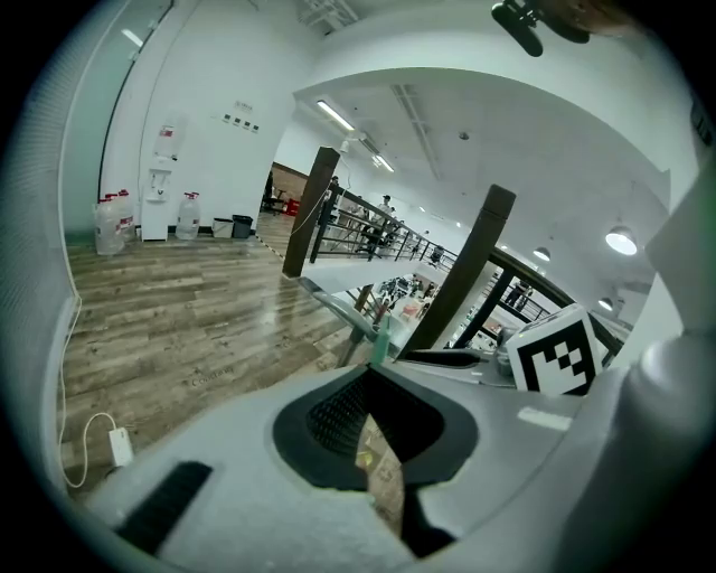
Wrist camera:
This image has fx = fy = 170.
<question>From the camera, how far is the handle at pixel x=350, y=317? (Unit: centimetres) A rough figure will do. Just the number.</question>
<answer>24</answer>
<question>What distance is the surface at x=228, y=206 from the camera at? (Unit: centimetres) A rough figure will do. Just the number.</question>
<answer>180</answer>
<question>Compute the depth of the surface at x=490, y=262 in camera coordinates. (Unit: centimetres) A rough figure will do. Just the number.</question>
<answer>82</answer>
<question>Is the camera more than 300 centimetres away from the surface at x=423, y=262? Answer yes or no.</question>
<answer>Yes.</answer>
